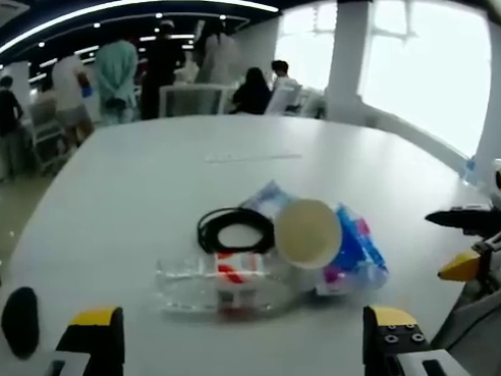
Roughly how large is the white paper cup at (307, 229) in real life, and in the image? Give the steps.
Physical span ≈ 6.9 cm
Edges: (307, 199), (307, 268)
Span in the image = 268 - 199 = 69 px
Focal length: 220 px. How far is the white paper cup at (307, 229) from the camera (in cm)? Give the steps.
Depth = focal length * physical span / span in the image = 220 * 6.9 / 69 = 22.0 cm
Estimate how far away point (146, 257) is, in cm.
27.1
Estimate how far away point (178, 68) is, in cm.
199.8
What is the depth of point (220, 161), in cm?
53.4
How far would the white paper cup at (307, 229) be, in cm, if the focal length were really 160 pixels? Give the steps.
Depth = focal length * physical span / span in the image = 160 * 6.9 / 69 = 16.0 cm
